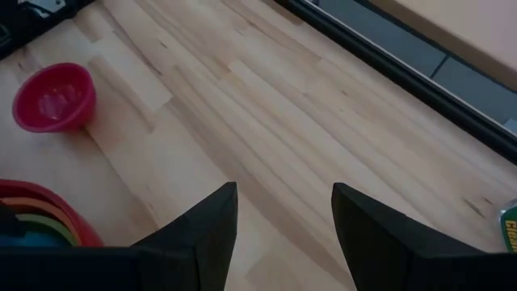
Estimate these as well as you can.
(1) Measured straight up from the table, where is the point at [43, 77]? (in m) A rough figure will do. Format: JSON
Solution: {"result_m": 0.05}
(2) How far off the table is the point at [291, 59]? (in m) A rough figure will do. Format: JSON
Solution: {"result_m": 0.00}
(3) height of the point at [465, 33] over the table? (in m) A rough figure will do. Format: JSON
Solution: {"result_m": 0.04}
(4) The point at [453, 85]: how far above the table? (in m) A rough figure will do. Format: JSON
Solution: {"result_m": 0.02}
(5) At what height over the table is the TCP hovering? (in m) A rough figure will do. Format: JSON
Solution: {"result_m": 0.24}
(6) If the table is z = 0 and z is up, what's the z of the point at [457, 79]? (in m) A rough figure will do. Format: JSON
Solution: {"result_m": 0.02}
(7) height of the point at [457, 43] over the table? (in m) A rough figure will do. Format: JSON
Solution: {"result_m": 0.03}
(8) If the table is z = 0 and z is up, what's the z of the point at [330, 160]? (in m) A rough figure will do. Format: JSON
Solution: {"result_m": 0.00}
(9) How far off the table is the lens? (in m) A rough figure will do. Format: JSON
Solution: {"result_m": 0.35}
